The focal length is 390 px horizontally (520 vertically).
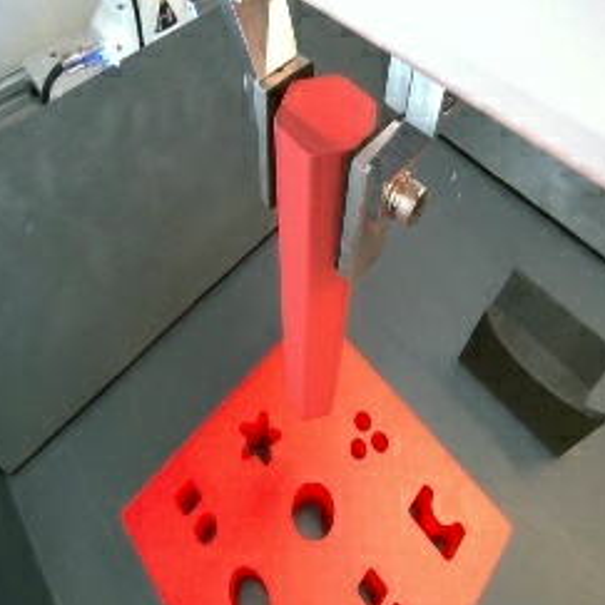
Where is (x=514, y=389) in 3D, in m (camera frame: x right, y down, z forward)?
(0.214, 0.066, 0.397)

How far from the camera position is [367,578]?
0.32 m

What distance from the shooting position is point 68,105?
1.160 feet

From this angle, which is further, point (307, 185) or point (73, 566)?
point (73, 566)

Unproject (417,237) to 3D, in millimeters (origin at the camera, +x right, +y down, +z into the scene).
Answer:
(151, -64, 519)

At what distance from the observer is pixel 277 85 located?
5.09 inches

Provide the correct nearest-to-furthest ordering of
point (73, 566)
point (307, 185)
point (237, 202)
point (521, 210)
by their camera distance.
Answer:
point (307, 185), point (73, 566), point (237, 202), point (521, 210)

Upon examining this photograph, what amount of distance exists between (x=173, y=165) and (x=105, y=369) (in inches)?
7.09

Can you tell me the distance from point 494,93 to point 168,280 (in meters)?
0.41

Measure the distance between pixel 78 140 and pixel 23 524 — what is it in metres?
0.27

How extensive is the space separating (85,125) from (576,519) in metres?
0.54

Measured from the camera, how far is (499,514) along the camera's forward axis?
324mm

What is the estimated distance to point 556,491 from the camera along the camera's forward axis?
38.1 cm

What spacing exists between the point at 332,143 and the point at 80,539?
37.1 centimetres

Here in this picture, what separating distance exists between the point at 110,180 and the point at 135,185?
25mm

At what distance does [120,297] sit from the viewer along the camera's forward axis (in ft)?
1.32

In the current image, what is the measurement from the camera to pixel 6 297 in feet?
1.12

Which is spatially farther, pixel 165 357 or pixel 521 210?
pixel 521 210

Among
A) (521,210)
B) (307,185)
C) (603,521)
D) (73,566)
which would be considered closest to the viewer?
(307,185)

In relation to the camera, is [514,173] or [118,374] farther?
[514,173]

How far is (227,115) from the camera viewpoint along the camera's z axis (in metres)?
0.46

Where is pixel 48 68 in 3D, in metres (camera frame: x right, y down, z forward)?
(-0.418, -0.289, 0.624)

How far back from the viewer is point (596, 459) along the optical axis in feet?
1.30
